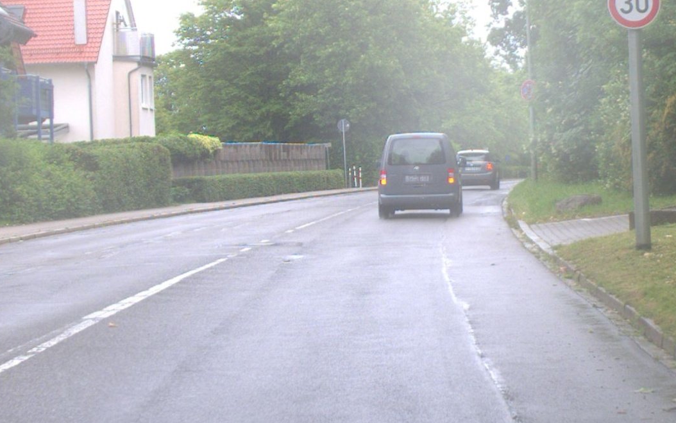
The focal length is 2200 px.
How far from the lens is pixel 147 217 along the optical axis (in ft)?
180

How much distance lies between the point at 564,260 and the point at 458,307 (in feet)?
23.7

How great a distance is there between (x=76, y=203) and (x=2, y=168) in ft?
12.8

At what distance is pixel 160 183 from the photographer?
216 ft

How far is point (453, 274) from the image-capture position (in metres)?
25.3

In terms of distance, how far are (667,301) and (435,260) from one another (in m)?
9.87

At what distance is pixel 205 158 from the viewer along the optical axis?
2971 inches

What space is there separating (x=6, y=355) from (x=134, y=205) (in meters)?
46.5

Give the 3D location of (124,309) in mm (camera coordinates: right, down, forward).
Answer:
(-2022, 919, 20791)

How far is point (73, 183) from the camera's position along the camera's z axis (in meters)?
56.3

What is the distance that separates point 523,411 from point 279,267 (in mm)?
14896

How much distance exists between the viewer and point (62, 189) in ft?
181

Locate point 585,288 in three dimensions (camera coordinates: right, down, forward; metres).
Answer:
(2.55, 0.79, 22.64)

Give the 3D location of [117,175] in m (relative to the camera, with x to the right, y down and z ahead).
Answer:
(-6.16, -1.00, 61.51)

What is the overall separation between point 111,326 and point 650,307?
469 centimetres

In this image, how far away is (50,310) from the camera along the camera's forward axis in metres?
21.2

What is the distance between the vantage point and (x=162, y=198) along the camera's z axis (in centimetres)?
6628

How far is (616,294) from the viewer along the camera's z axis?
2171 centimetres
